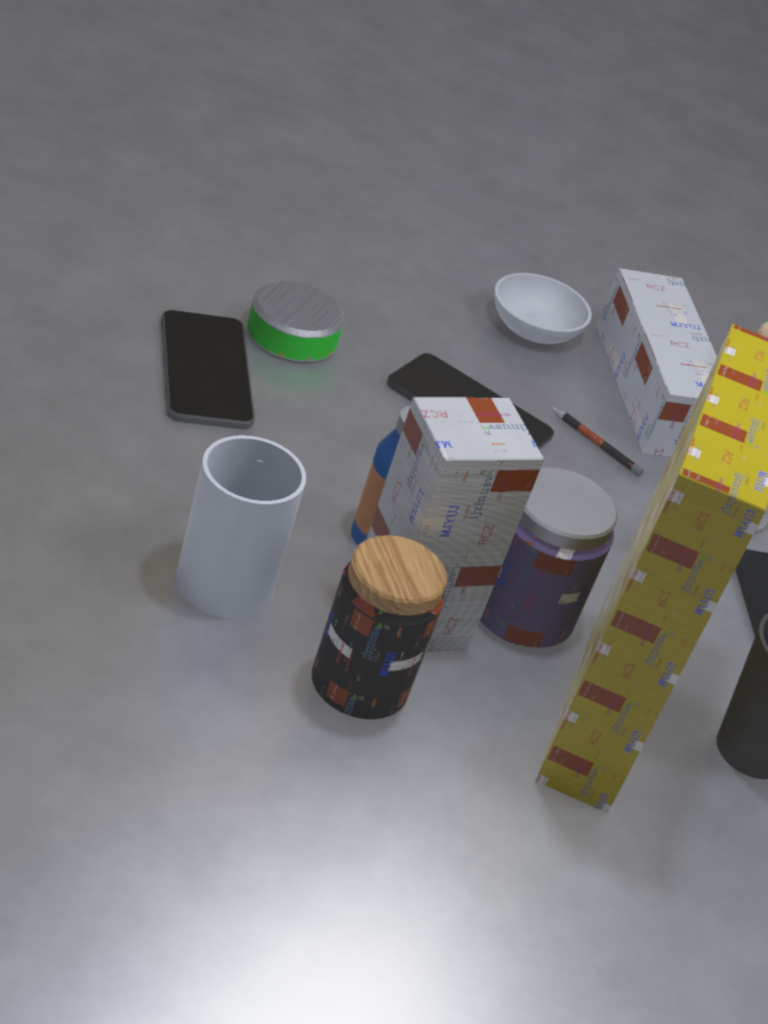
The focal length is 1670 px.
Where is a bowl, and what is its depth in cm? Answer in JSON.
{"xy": [541, 308], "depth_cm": 166.7}
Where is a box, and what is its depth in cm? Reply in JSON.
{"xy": [460, 498], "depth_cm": 115.5}
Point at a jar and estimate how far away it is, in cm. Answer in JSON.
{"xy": [551, 560], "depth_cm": 122.8}
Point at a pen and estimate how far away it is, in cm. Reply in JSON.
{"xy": [600, 442], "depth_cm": 151.6}
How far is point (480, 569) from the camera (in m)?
1.21
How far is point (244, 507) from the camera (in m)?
1.17
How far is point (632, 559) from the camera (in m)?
1.14
